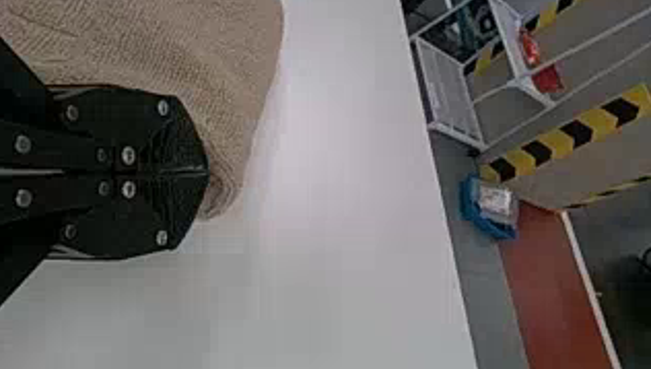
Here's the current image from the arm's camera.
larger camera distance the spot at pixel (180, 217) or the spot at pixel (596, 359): spot at pixel (596, 359)
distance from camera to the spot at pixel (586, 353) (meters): 2.20
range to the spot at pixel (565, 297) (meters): 2.30
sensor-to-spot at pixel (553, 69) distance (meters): 1.81
